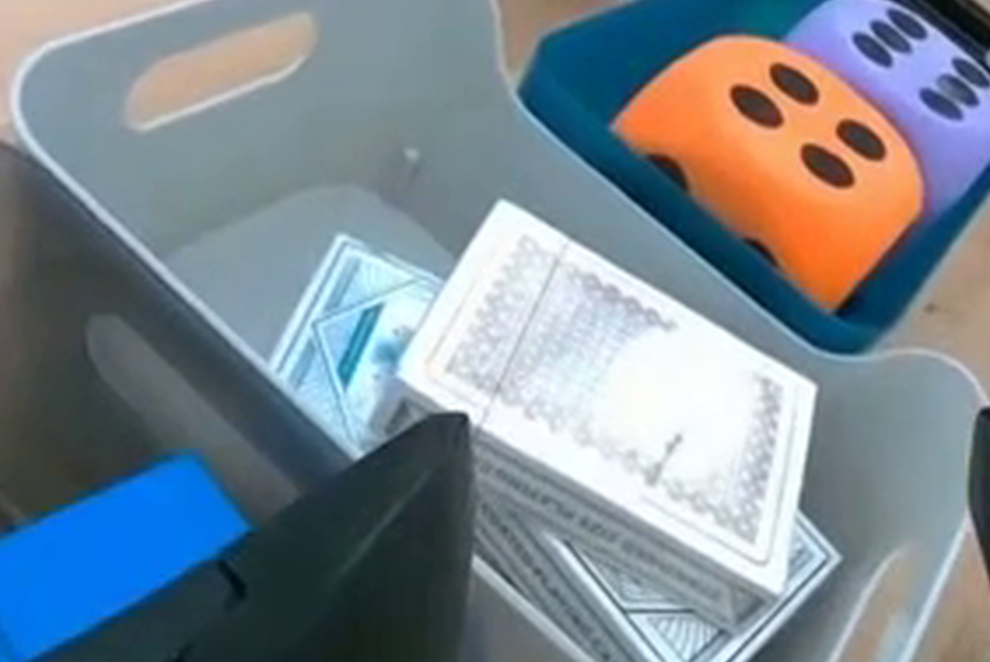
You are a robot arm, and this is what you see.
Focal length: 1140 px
Input: Verify: width of the orange dotted cube > 4.8 in? True or false?
Output: False
Input: How far away does the orange dotted cube sit from the point where this was shot?
Output: The orange dotted cube sits about 12.2 in away.
